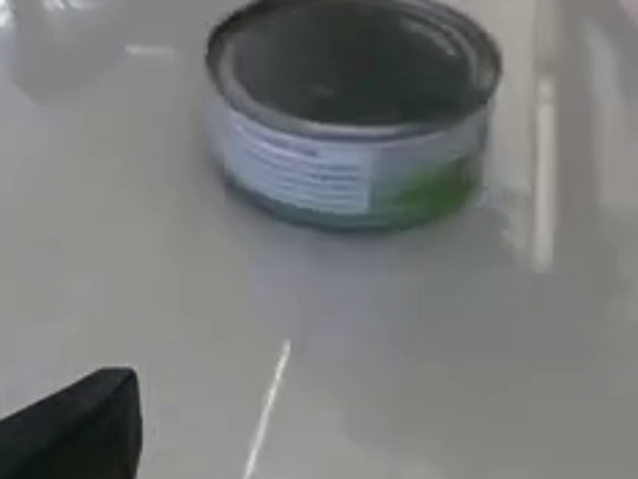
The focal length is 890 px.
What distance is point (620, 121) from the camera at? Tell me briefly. Relative to the camera, point (620, 121) sits at a depth of 29.5 cm.
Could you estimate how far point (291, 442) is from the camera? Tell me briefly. Relative to the camera, point (291, 442) sits at a depth of 19.7 cm.
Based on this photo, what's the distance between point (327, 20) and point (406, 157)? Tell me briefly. Between point (327, 20) and point (406, 157), the distance is 6.1 cm.
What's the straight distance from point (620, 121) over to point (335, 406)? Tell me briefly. Point (620, 121) and point (335, 406) are 15.5 cm apart.
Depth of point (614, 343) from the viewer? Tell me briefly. The camera is separated from point (614, 343) by 22.0 cm.
